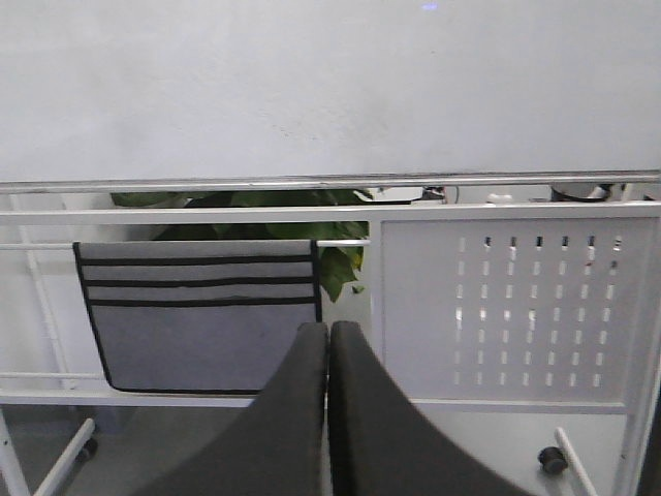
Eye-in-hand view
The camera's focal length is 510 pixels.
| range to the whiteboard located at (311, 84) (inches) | 29.0 |
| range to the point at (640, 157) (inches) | 29.2 |
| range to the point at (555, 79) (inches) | 28.0 |
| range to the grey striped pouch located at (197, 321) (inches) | 34.8 |
